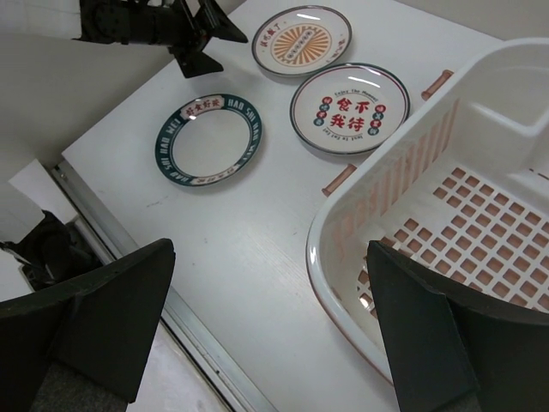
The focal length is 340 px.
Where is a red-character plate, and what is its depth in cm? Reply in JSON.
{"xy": [352, 105], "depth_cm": 59.0}
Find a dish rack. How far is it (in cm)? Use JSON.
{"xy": [452, 192], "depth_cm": 47.8}
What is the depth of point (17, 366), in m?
0.063
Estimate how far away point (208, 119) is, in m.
0.633
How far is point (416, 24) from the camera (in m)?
0.649
